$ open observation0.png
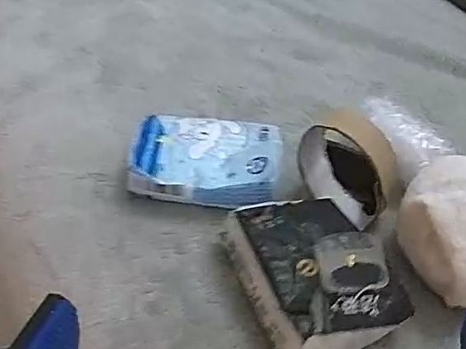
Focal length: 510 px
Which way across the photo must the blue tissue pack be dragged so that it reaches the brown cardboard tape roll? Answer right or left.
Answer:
right
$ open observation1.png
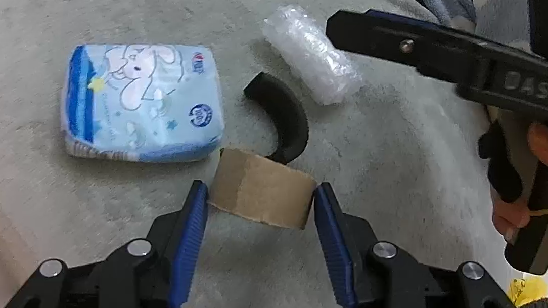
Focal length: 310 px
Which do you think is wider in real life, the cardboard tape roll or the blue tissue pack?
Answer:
the blue tissue pack
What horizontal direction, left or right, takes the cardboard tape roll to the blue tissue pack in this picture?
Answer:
left
